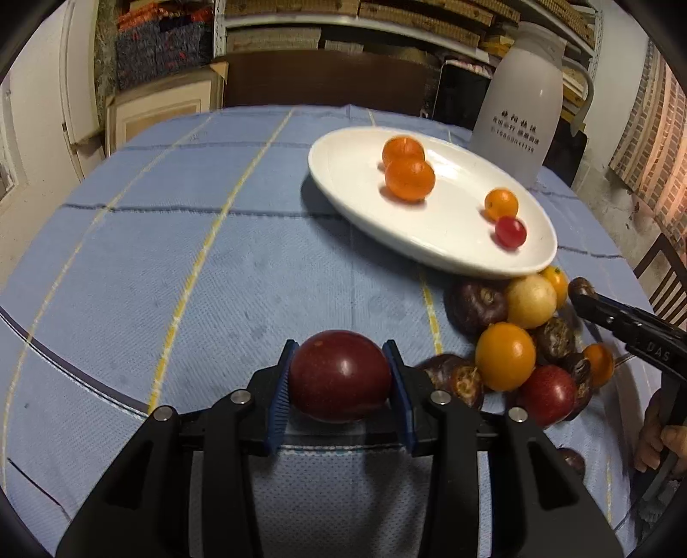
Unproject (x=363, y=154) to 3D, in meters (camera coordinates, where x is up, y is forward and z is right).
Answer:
(0.148, 0.278, 0.027)

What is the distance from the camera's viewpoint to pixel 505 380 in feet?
0.367

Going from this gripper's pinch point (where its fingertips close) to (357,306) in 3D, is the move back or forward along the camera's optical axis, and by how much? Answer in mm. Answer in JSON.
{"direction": "forward", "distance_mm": 28}

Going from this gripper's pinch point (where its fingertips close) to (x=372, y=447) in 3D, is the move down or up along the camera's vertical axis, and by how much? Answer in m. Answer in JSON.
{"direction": "down", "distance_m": 0.043}

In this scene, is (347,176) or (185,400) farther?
(347,176)

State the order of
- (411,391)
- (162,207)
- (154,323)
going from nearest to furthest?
1. (411,391)
2. (154,323)
3. (162,207)

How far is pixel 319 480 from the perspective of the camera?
0.309 ft

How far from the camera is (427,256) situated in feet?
0.501

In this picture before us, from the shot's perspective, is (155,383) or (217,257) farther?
(217,257)

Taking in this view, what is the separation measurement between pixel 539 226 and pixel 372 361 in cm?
24.9

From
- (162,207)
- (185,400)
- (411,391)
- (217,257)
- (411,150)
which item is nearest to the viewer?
(411,391)

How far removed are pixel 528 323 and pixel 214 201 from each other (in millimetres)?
272

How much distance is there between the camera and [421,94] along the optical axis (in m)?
0.879

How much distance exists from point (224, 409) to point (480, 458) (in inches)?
5.01

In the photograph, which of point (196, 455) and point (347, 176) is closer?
point (196, 455)

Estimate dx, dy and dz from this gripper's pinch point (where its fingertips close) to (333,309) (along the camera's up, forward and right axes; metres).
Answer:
(0.019, 0.025, -0.003)

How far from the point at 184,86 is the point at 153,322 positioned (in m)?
1.142

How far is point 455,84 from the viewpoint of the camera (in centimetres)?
80.0

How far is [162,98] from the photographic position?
721mm

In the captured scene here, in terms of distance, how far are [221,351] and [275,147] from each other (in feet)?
0.921

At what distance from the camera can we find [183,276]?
158mm

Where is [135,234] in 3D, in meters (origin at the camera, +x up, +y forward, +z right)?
(0.043, 0.179, -0.181)

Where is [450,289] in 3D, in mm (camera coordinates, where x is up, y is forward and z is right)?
(-4, 177, 79)

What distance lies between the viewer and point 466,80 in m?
0.775

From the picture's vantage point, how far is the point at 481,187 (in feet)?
0.928

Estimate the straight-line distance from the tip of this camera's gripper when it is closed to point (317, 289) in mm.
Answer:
47

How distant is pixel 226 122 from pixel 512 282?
0.486 metres
